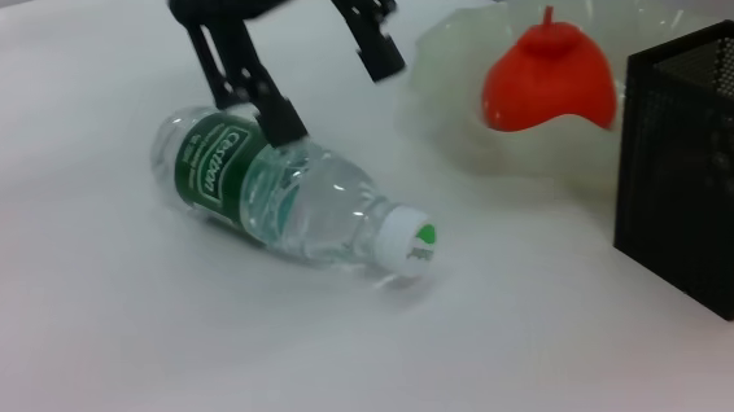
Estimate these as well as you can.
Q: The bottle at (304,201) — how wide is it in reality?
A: 6.0 cm
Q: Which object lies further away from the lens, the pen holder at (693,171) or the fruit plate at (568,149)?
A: The fruit plate
